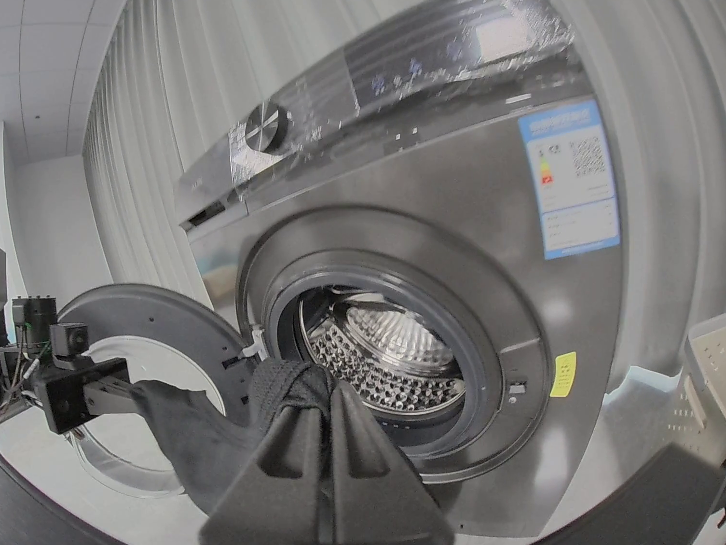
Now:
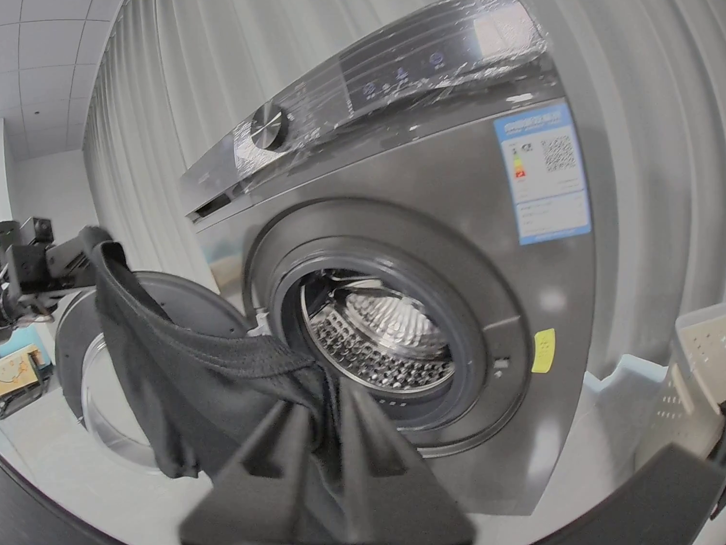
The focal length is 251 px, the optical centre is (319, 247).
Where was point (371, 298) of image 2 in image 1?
[372, 312]
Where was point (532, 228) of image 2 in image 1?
[558, 241]
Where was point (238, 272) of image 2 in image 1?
[233, 285]
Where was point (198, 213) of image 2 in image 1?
[191, 222]
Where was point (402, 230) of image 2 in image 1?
[412, 242]
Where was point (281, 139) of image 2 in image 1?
[279, 140]
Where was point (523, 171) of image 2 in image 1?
[550, 176]
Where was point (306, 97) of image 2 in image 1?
[307, 94]
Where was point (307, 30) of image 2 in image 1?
[308, 35]
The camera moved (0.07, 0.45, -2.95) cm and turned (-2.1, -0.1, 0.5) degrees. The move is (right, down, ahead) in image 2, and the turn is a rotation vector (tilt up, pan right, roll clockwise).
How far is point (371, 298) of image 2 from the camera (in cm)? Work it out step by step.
In image 1: (372, 312)
Lens distortion: small
Corrected for the turn = (372, 312) rotated by (2.1, 0.1, -0.5) degrees = (373, 302)
Disparity in y = 302 - 298 = 4 px, too small to triangulate
Estimated depth ≈ 67.1 cm
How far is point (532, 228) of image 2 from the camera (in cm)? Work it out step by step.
In image 1: (558, 241)
Lens distortion: too large to triangulate
Estimated depth ≈ 17.8 cm
